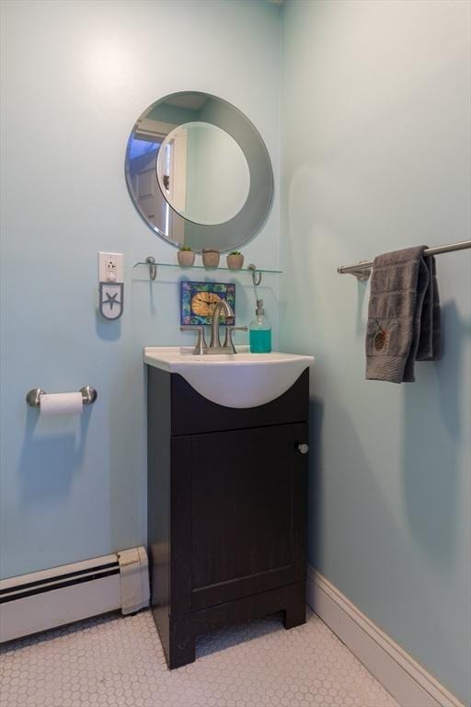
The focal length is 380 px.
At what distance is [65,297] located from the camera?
131 cm

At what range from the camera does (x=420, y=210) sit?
985mm

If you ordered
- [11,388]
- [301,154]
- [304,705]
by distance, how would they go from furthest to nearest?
1. [301,154]
2. [11,388]
3. [304,705]

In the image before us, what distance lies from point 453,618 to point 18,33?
2060mm

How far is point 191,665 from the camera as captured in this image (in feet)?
3.82

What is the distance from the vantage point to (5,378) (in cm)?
124

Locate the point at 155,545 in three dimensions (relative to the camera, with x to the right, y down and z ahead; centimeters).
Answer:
(-28, 66, 132)

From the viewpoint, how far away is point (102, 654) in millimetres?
1200

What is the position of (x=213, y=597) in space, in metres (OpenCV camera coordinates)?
(-0.07, 0.75, 1.18)

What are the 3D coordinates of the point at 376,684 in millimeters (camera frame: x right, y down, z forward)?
(405, 948, 1096)

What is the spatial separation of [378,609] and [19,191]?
1.70 m

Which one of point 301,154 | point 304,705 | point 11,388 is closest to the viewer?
point 304,705

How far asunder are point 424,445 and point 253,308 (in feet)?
2.82

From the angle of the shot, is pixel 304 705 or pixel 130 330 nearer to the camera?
pixel 304 705

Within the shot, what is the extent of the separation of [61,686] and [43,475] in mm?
593

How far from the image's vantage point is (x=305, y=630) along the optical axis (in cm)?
131

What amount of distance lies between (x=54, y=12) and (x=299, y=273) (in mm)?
1190

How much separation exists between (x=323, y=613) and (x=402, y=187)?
141 cm

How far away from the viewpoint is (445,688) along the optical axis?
929 mm

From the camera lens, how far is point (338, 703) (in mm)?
1042

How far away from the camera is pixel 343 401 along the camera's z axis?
1.27m

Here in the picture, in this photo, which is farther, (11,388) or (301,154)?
(301,154)
